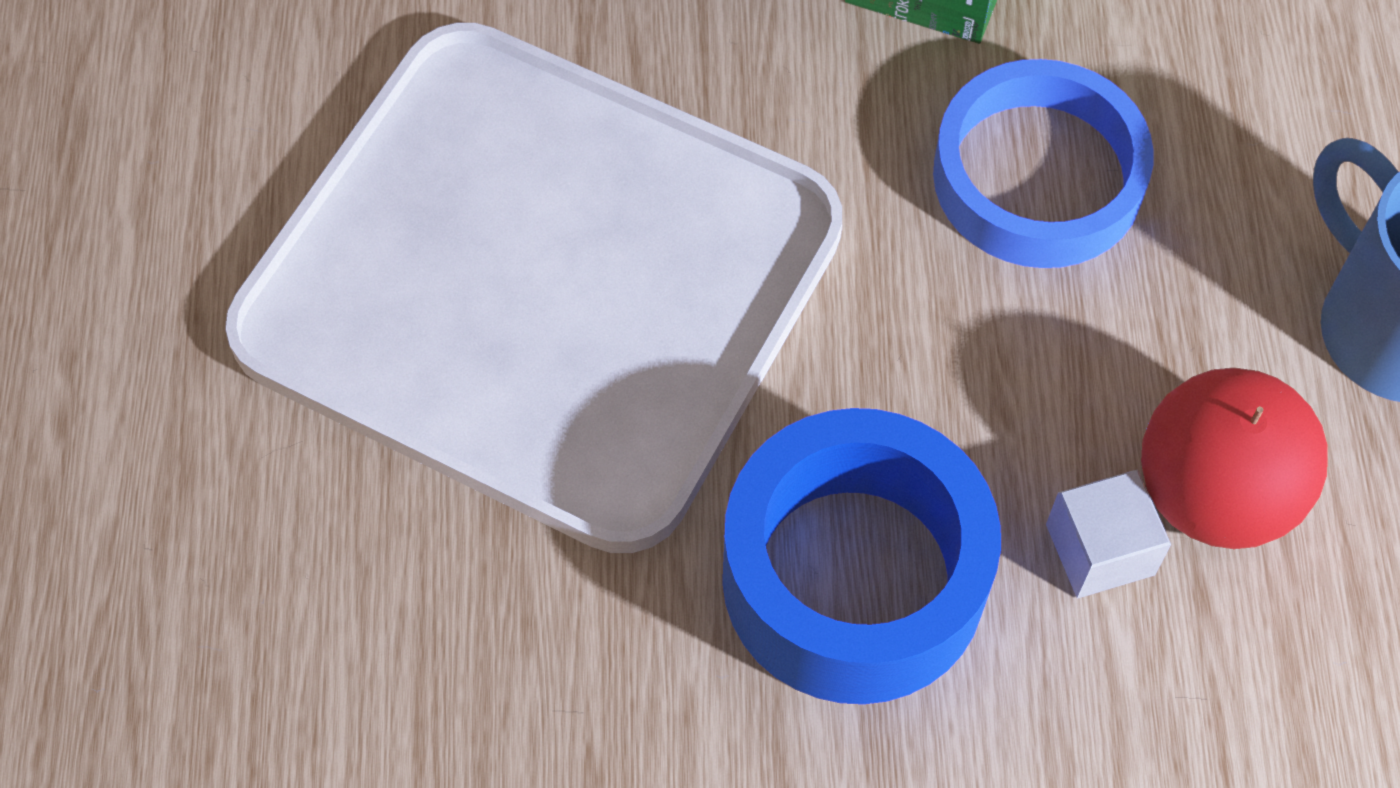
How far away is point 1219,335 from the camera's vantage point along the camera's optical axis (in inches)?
36.41

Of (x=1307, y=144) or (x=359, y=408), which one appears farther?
(x=1307, y=144)

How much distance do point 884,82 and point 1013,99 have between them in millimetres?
59

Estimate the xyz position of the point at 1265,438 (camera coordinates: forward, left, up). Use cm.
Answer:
(82.9, -21.7, -1.7)

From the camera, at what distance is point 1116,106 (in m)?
0.948

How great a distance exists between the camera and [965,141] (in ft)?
3.176

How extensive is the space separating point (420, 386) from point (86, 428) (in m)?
0.139

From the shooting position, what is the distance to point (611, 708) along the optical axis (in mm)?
847

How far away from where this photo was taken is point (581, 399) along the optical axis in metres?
0.905

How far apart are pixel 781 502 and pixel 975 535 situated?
0.267 feet

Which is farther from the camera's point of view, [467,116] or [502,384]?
[467,116]

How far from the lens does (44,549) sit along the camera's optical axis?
0.875 m

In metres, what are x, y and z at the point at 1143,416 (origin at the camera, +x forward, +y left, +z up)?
(0.907, -0.186, -0.009)

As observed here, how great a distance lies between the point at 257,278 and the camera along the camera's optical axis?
91.9cm

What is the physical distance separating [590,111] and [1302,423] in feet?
1.120

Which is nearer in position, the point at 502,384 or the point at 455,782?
the point at 455,782

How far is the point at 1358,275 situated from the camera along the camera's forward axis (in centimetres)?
87.6
